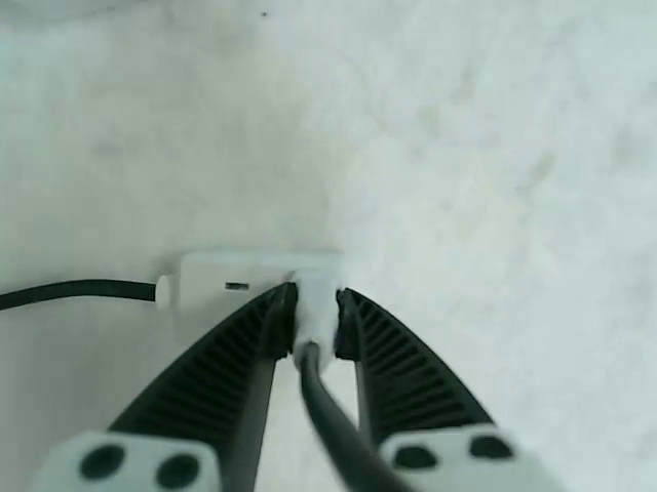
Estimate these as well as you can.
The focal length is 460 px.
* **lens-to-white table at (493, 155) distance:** 13 centimetres
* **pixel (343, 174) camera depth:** 13 centimetres
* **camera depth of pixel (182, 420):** 9 centimetres
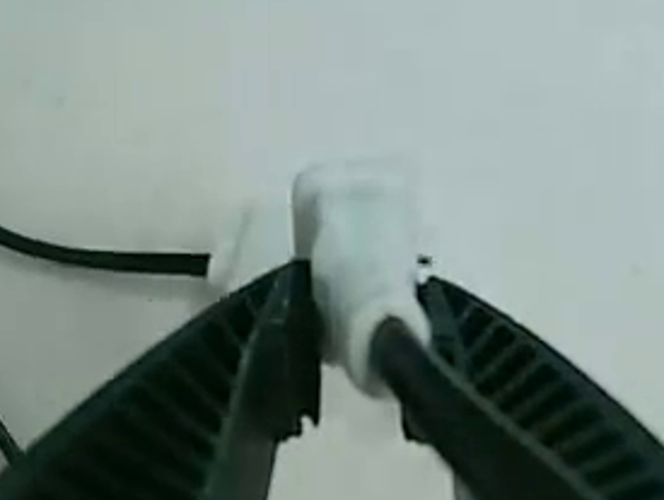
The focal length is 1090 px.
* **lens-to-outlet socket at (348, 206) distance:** 14 centimetres
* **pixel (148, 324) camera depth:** 26 centimetres
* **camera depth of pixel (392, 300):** 12 centimetres
